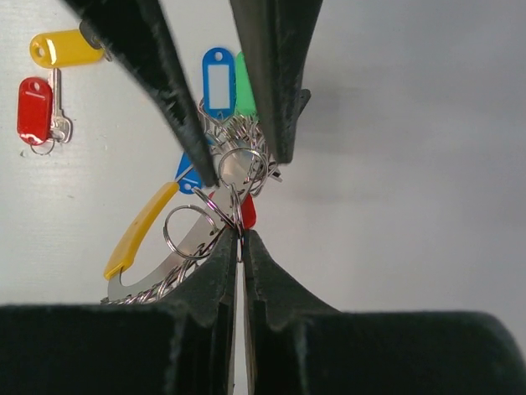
Which direction should the gripper move sideways to line up with the yellow-tagged key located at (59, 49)?
Answer:
Left
Can you tell if the red tag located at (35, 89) is to the right of your hand? Return a boolean.
Answer:
False
